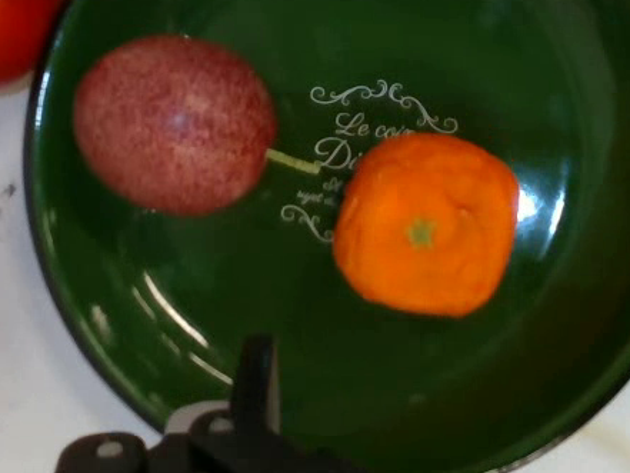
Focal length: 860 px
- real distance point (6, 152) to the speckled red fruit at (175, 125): 10 cm.
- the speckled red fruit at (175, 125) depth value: 27 cm.
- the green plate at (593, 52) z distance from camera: 30 cm.
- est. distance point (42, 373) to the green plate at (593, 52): 24 cm.
